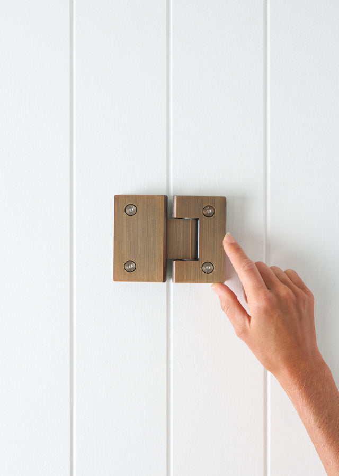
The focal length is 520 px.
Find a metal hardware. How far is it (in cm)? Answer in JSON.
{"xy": [169, 238], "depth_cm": 54.1}
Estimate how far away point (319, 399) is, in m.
0.493
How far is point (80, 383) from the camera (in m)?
0.554
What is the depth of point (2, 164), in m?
0.560
